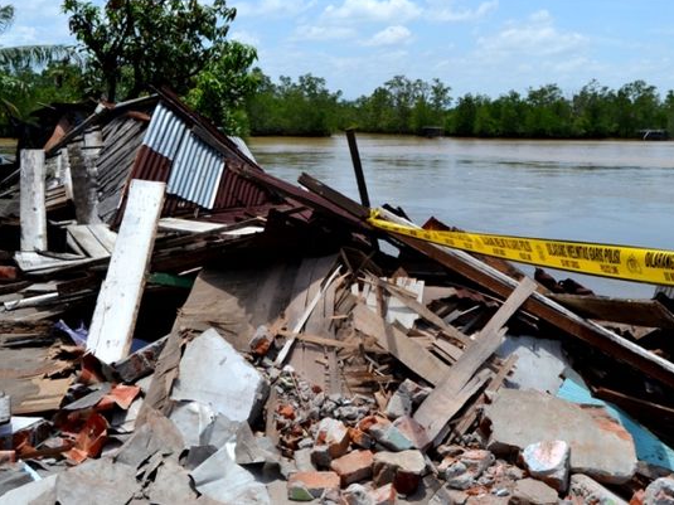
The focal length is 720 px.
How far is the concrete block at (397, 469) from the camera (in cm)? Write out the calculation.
Endpoints: (372, 471), (428, 471)
True size: about 32.1 cm
Apparent size = 428 - 372 = 56 px
Depth = focal length * true size / apparent size = 720 * 32.1 / 56 = 412.7 cm
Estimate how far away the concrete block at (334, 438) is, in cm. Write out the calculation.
Endpoints: (331, 417), (331, 459)
True size: about 25.9 cm
Apparent size = 459 - 417 = 42 px
Depth = focal length * true size / apparent size = 720 * 25.9 / 42 = 444.0 cm
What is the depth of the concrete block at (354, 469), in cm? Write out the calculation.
Endpoints: (334, 472), (373, 454)
True size: about 25.2 cm
Apparent size = sqrt((373 - 334)^2 + (472 - 454)^2) = 43 px
Depth = focal length * true size / apparent size = 720 * 25.2 / 43 = 422.0 cm
